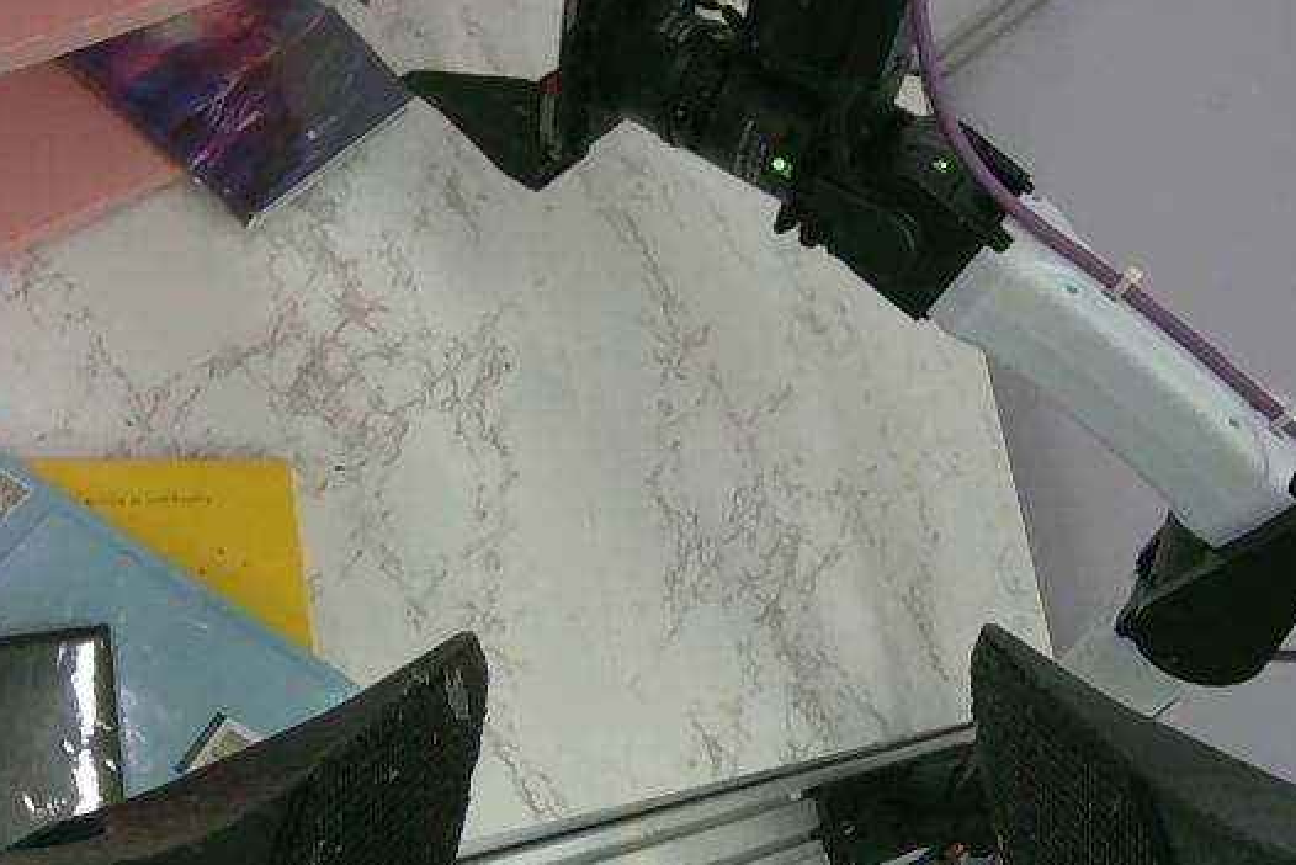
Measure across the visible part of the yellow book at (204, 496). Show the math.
True size ≈ 6.2 cm
Edges: (167, 557), (229, 459)
Apparent size = √((229 − 167)² + (557 − 459)²) = 116 px
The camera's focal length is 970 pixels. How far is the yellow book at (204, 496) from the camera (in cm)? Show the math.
Distance from the camera = focal length × true size ÷ apparent size = 970 × 6.2 ÷ 116 = 51.8 cm
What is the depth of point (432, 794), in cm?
12.4
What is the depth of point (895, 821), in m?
0.75
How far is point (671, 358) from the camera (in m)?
0.76
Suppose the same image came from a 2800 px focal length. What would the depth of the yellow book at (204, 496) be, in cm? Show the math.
Distance from the camera = focal length × true size ÷ apparent size = 2800 × 6.2 ÷ 116 = 149.7 cm
